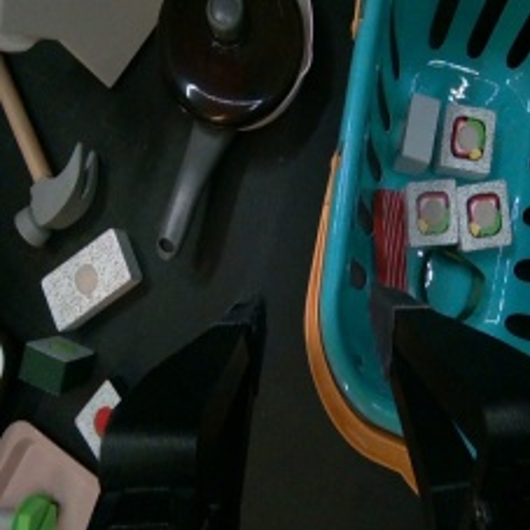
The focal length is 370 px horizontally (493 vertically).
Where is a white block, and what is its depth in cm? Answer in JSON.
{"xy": [416, 152], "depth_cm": 27.2}
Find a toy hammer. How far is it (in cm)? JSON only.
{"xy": [57, 201], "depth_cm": 28.9}
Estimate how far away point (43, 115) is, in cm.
31.6
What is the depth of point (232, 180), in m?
0.303
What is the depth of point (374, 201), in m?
0.287
